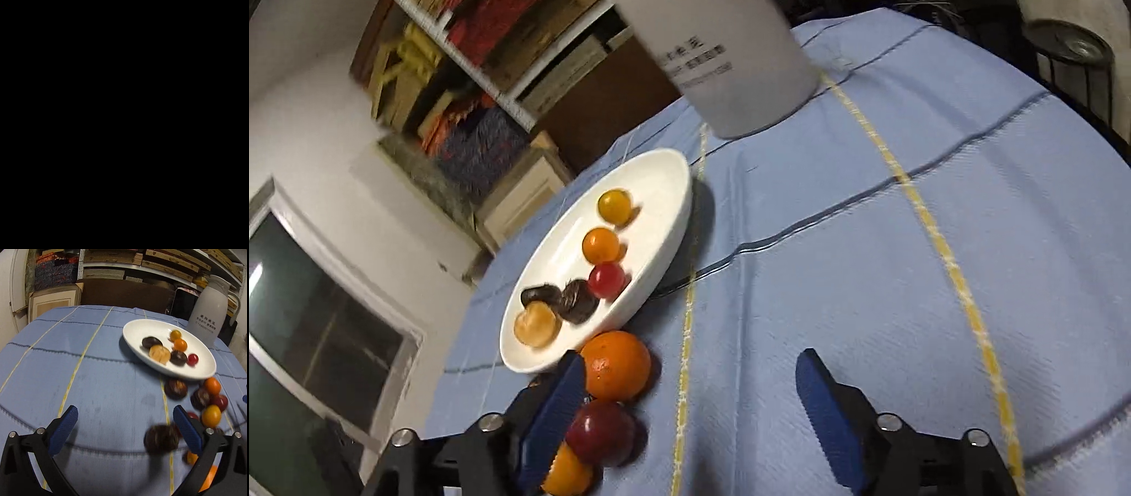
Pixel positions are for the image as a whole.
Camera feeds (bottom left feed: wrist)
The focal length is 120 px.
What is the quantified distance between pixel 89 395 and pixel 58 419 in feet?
0.294

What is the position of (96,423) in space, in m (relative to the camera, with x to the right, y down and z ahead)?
(-0.036, 0.067, 0.142)

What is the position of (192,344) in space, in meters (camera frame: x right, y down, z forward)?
(0.221, -0.092, 0.321)

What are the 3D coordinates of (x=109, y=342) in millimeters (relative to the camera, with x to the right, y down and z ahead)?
(-33, -73, 277)

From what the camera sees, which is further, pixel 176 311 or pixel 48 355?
pixel 176 311

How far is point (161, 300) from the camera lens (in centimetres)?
94.3

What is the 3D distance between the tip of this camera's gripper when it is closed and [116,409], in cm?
3.6

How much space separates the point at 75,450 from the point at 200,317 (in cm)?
49.6

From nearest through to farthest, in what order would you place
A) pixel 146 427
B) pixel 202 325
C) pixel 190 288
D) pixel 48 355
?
pixel 146 427 → pixel 48 355 → pixel 202 325 → pixel 190 288

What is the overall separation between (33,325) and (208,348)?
2.248ft

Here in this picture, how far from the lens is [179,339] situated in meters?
0.269

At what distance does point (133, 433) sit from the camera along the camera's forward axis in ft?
0.454

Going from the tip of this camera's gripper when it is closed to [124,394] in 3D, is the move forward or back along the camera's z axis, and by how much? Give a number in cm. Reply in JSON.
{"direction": "forward", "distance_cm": 5.1}

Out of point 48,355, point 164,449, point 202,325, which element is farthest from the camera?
point 202,325

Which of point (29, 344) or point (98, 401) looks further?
point (29, 344)

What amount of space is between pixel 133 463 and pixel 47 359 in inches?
9.49

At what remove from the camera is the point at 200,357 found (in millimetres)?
282

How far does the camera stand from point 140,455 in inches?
4.65

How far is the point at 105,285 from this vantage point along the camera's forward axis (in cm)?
84.7

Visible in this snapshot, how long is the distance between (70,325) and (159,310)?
0.986 m

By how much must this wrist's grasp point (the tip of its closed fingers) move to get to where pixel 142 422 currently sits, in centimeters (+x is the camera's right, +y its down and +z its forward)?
(2.5, 3.3, 2.1)

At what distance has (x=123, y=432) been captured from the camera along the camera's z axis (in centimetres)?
13.7

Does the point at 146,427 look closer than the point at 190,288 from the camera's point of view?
Yes

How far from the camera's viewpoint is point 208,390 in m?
0.184

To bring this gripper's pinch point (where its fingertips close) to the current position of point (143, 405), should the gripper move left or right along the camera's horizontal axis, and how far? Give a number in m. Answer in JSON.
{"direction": "right", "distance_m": 0.028}

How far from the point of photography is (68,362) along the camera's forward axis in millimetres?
212

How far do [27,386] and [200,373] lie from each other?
360mm
